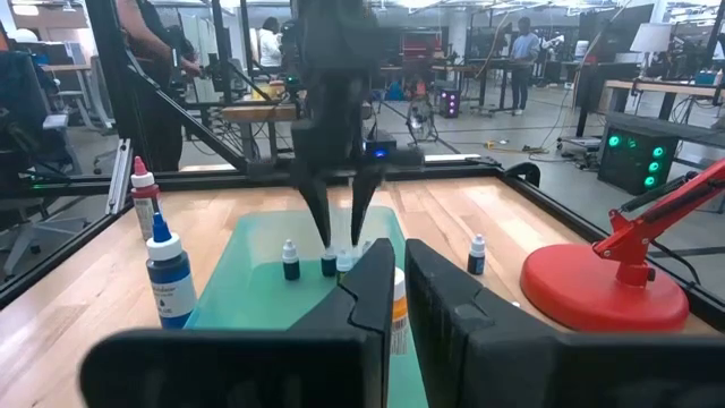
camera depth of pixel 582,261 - 41.2 centimetres
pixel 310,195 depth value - 35.9 centimetres
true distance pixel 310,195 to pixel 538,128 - 460.4 centimetres
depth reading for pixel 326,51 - 29.5 centimetres
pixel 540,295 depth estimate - 37.8 centimetres
